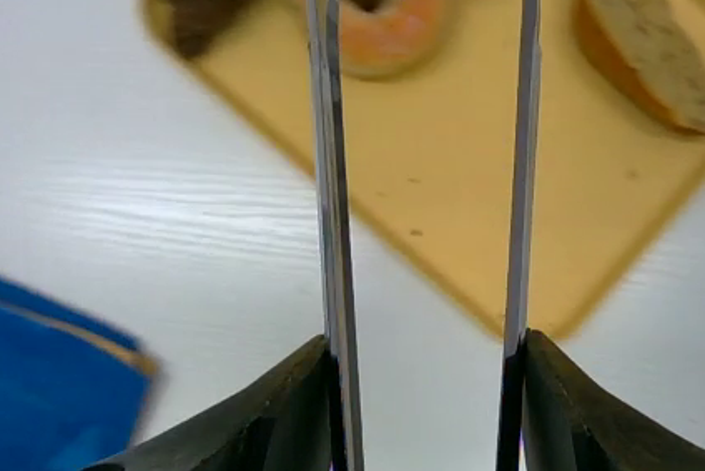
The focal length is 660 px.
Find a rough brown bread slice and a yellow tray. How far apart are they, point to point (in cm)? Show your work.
Rough brown bread slice: at (632, 39), depth ≈ 34.1 cm
Yellow tray: at (428, 133), depth ≈ 36.7 cm
Offset across the image ≈ 11.6 cm
Depth offset = 36.7 − 34.1 = 2.6 cm
Distance = √(offset across the image² + depth offset²) = √(11.6² + 2.6²) = 11.9 cm
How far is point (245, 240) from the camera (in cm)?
36.8
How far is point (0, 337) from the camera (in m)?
0.366
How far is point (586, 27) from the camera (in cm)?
35.1
